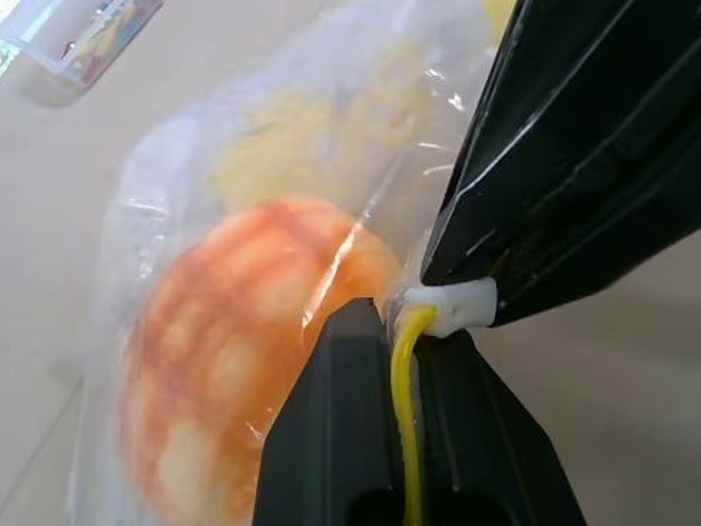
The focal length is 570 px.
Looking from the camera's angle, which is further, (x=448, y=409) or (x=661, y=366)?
(x=661, y=366)

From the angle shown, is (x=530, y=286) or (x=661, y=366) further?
(x=661, y=366)

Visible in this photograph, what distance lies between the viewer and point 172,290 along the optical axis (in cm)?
13.3

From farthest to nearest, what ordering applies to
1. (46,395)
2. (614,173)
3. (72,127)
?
(72,127), (46,395), (614,173)

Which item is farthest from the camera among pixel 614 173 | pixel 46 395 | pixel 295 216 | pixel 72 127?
pixel 72 127

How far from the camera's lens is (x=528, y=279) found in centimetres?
7.4

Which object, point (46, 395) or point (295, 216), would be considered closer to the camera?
point (295, 216)

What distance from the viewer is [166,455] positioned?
0.415 feet

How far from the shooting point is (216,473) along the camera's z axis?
0.391ft

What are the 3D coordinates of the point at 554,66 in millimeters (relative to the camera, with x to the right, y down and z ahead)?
(23, -22, 64)

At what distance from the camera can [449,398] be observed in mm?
65

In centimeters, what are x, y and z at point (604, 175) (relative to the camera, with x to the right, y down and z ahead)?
(2.8, -1.0, 6.4)

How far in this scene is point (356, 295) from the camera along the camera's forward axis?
111mm

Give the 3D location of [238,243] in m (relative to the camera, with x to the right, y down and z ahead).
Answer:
(-0.026, -0.004, 0.130)

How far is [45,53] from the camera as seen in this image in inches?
15.02

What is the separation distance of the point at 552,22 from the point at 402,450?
51 millimetres

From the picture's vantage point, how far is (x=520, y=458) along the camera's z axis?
2.41 inches

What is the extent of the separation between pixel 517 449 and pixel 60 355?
0.653ft

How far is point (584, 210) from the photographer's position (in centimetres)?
6.8

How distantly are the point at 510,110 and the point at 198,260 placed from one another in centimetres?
8.7

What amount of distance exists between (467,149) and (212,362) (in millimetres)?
75

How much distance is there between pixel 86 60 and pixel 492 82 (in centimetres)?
34.5

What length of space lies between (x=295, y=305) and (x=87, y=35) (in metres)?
0.31
